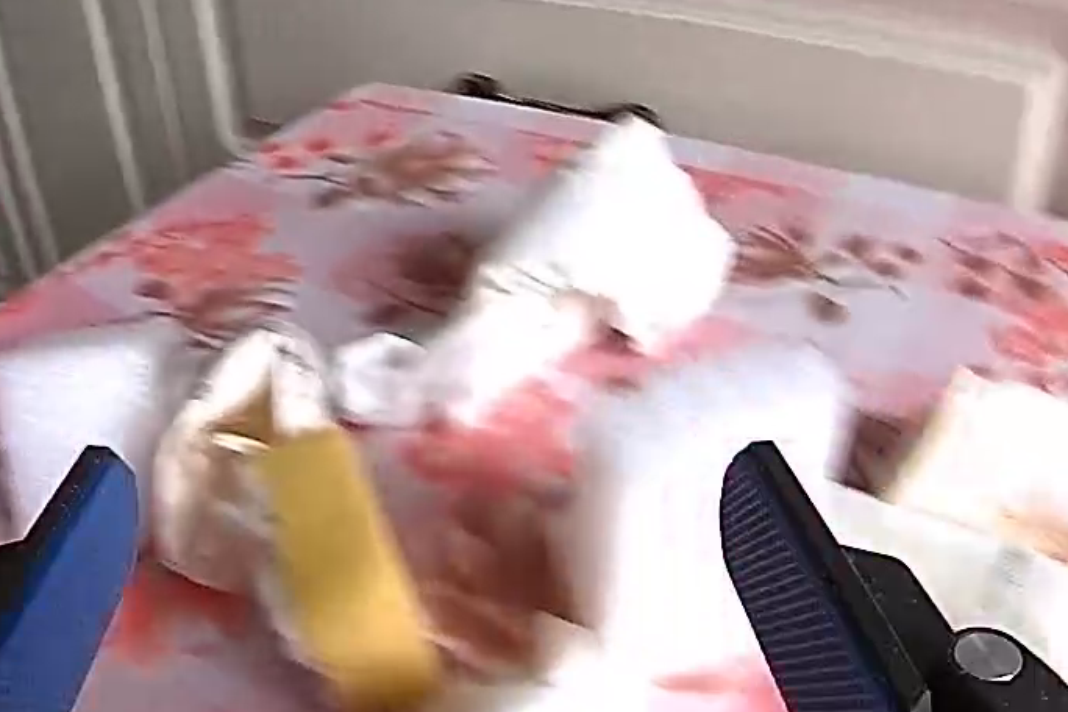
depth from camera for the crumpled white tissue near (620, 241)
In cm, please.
Approx. 32.0 centimeters

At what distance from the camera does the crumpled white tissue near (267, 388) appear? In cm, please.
Approx. 26.1 centimeters

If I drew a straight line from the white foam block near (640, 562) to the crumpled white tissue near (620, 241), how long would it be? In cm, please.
Approx. 14.8 centimeters

